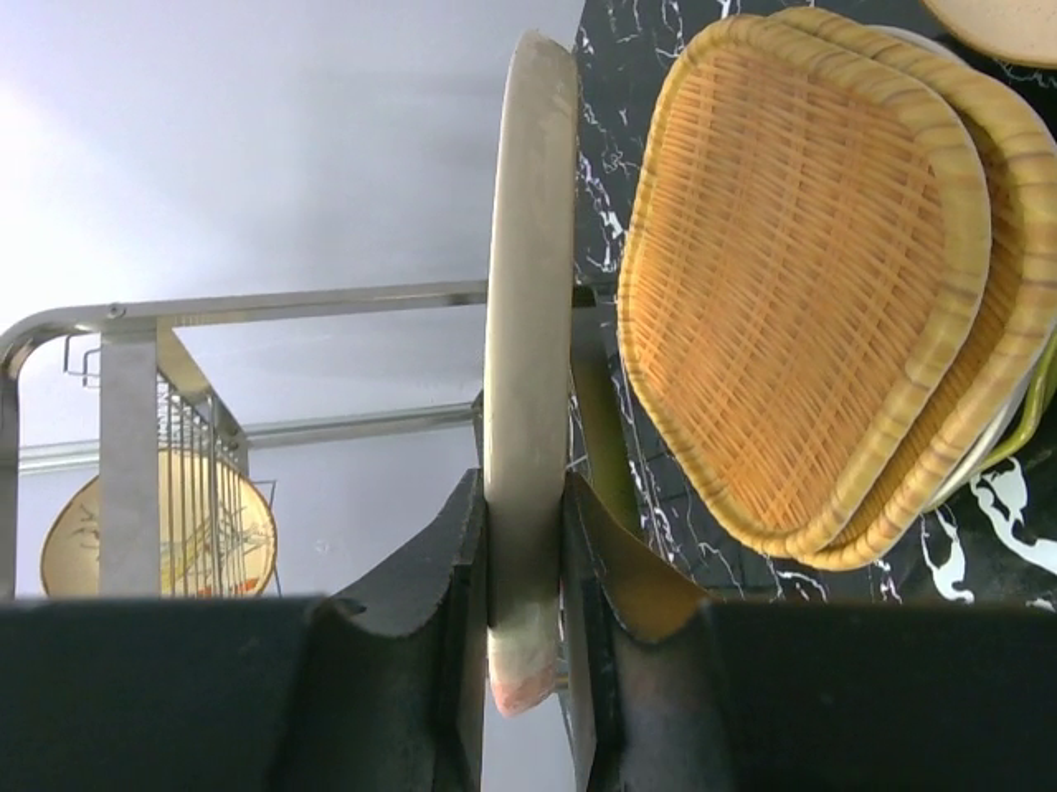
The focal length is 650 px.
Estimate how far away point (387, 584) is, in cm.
8.3
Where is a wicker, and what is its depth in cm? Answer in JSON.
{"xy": [810, 248], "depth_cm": 25.4}
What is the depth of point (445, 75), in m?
0.582
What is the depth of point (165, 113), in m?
0.544
